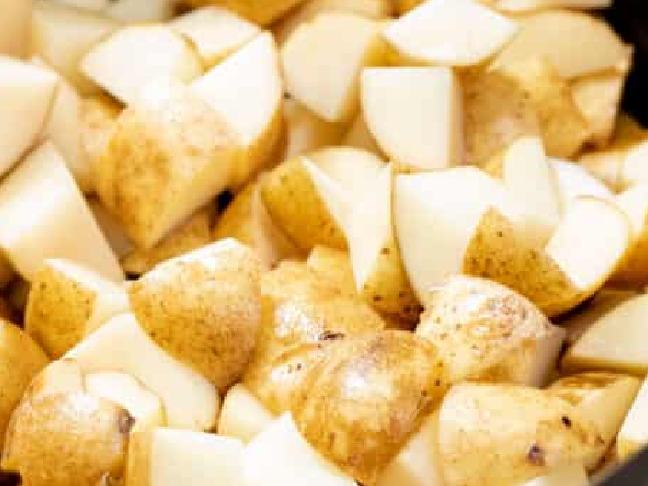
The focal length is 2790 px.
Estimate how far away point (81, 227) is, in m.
0.577
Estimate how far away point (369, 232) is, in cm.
56.2
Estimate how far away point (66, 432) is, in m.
0.520
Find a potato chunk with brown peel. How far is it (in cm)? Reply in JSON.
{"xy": [164, 161], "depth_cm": 57.3}
